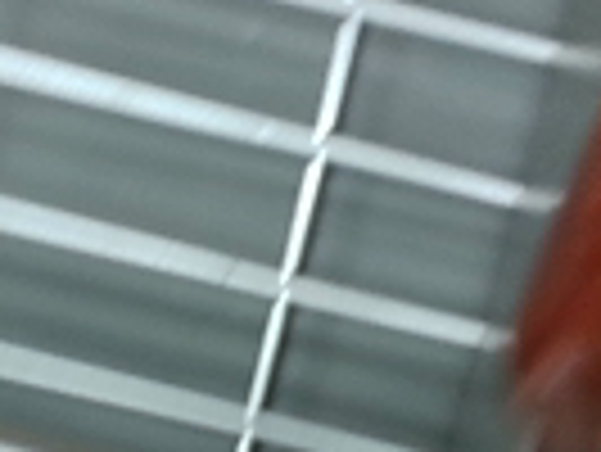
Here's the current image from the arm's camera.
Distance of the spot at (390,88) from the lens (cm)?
About 30.1 centimetres
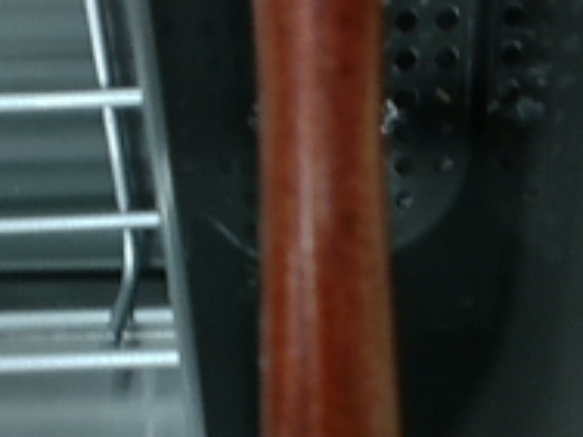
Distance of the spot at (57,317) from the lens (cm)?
About 22.1 centimetres
